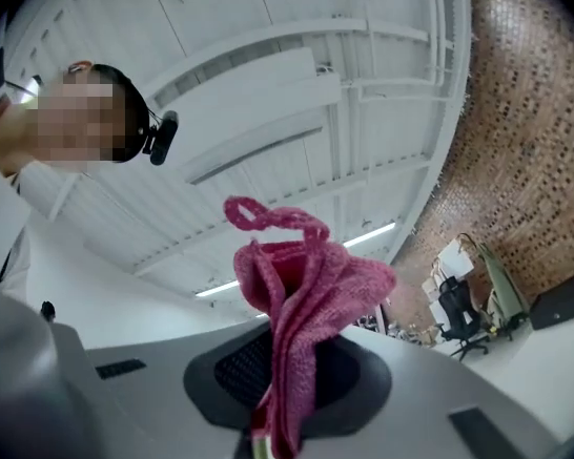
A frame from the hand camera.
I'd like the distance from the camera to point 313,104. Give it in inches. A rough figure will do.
Somewhere near 44 inches.

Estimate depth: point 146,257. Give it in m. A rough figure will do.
2.37 metres from the camera.

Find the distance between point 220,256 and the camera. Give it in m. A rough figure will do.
About 2.87 metres from the camera.

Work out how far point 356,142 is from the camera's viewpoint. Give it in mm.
About 1793 millimetres from the camera.

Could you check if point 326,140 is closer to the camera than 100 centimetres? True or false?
false

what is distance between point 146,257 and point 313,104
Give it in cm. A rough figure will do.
About 347 centimetres.

